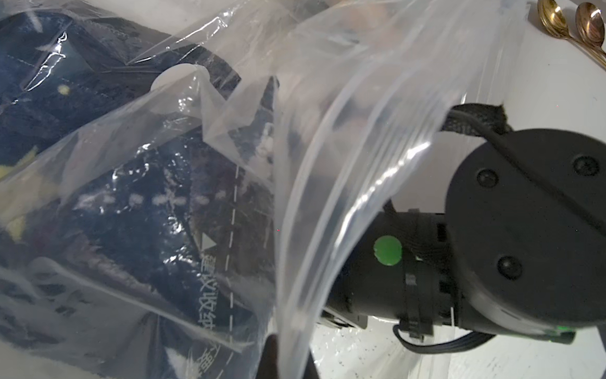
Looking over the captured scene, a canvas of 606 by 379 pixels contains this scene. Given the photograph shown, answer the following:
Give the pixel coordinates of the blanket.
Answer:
(0, 123)

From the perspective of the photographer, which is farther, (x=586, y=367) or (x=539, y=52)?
(x=539, y=52)

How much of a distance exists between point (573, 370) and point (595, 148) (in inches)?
10.39

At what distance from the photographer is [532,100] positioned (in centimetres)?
39.2

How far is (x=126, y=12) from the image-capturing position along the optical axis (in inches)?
13.63

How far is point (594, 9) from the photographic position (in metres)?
0.429

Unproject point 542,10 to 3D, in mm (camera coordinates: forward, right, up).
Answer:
(425, 291, 205)

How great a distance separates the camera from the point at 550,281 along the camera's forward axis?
10.3 cm

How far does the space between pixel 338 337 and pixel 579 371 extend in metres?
0.192

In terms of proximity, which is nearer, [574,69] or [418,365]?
[418,365]

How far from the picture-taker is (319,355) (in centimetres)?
27.6

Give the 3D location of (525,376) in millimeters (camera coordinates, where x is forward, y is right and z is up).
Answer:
(296, 169, -131)

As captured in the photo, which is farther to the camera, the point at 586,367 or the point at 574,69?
the point at 574,69

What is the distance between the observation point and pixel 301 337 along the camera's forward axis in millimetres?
87

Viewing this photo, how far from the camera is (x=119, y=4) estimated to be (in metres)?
0.351

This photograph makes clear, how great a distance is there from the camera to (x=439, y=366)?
0.286m

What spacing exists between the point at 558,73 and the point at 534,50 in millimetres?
36
